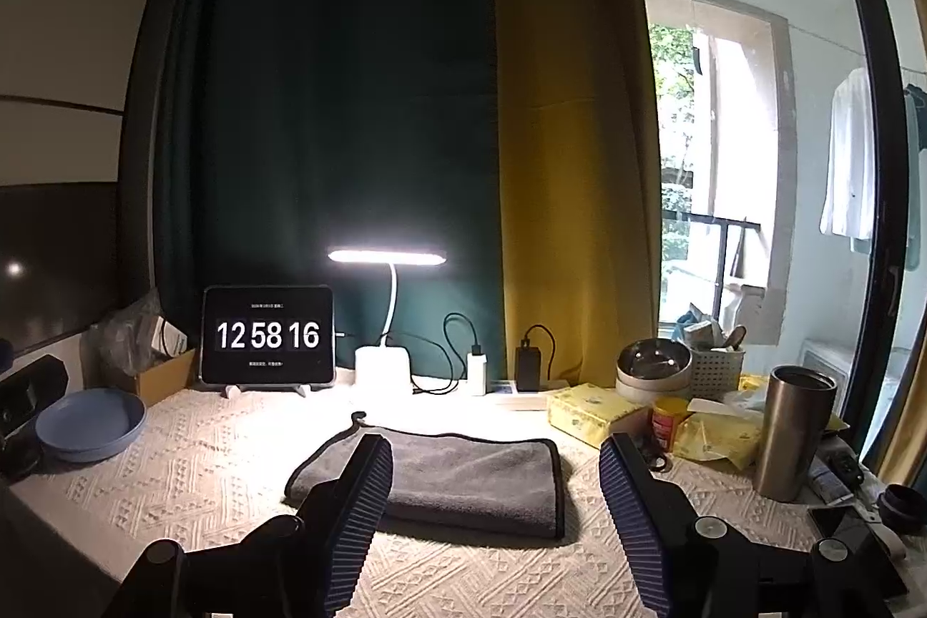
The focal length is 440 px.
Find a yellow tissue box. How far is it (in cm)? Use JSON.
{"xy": [586, 410], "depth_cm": 58.2}
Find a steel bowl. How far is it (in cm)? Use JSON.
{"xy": [658, 365], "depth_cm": 64.8}
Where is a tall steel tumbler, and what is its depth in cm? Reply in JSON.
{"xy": [801, 398], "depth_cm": 38.8}
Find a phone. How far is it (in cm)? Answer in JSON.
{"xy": [841, 523], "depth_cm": 33.5}
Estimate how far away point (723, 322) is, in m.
2.268
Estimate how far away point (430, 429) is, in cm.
61.5
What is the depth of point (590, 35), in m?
0.563
